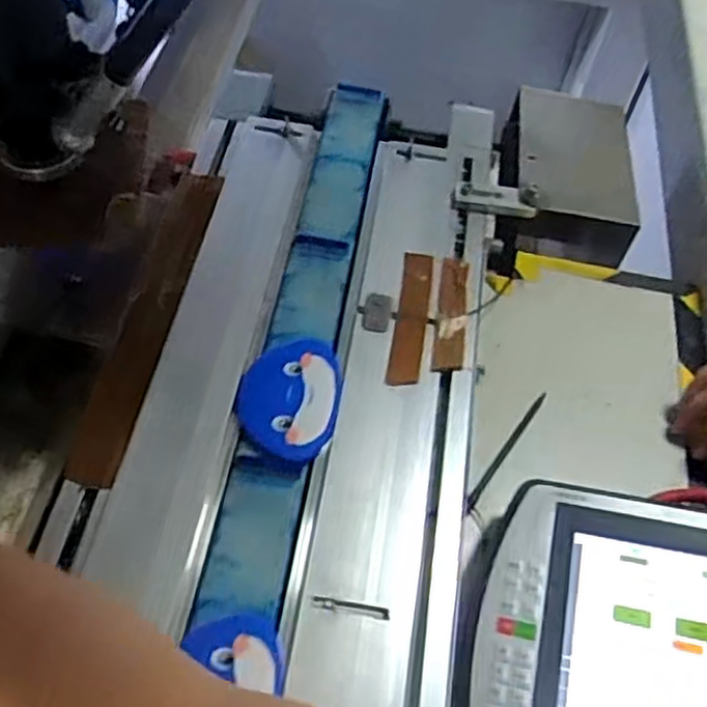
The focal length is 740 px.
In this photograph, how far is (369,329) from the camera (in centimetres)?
55.6

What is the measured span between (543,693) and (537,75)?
113.7 centimetres

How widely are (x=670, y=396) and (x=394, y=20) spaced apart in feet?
3.002

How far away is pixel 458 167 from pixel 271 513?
0.365 metres

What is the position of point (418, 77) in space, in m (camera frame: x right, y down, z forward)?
(0.118, -0.505, 1.360)

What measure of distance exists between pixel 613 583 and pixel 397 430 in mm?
165

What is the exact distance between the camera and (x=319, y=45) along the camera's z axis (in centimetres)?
131.3

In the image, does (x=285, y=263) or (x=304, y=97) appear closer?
(x=285, y=263)

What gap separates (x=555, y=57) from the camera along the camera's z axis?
1.264 m

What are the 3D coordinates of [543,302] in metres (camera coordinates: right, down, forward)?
(0.160, -0.043, 0.625)

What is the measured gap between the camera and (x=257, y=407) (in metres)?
0.509

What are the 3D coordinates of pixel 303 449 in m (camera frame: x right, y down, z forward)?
(-0.034, 0.064, 0.497)

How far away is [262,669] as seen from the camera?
1.371 feet

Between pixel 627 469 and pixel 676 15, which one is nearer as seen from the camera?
pixel 627 469

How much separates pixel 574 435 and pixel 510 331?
100 mm

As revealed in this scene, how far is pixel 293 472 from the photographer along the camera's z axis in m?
0.491

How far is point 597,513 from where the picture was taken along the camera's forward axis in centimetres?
46.5

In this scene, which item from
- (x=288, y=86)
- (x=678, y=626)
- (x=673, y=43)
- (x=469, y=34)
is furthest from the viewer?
(x=288, y=86)

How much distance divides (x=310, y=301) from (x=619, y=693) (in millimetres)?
330

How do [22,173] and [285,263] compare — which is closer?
[22,173]

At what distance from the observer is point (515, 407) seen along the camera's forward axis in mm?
578

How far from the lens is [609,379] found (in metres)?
0.593

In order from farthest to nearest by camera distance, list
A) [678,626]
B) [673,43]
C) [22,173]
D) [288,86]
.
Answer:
1. [288,86]
2. [673,43]
3. [22,173]
4. [678,626]
